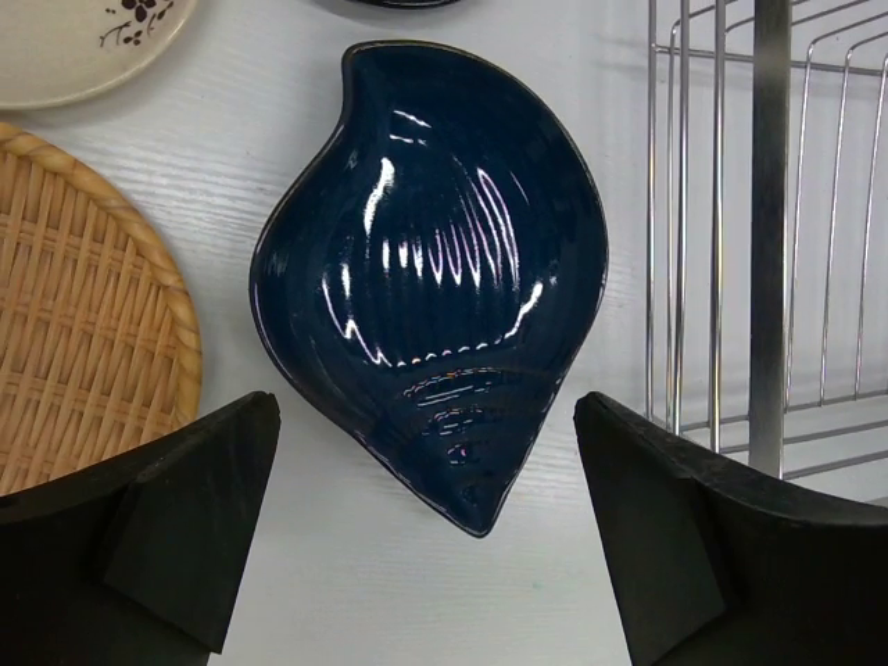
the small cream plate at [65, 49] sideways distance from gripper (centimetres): left: 13.8
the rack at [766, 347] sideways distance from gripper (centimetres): right: 13.4
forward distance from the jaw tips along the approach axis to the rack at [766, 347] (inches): 2.0
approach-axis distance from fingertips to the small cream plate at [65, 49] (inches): 5.2
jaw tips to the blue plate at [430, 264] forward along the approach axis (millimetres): 93
